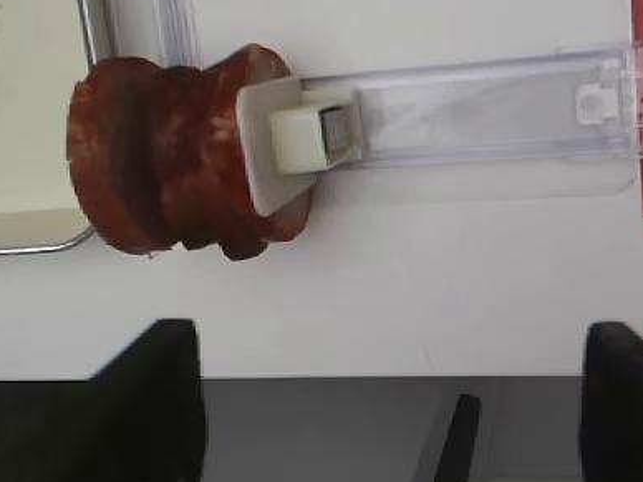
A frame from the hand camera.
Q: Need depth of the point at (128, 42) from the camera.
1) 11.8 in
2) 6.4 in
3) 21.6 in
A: 1)
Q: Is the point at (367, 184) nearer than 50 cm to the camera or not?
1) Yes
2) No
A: 1)
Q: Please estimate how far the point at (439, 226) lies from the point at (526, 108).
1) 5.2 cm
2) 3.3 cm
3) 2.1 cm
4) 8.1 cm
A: 1)
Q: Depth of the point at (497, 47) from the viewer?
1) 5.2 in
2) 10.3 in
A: 2)
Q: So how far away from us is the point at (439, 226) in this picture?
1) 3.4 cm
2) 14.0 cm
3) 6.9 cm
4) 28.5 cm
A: 4)
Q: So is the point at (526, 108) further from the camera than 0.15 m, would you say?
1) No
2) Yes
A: 2)
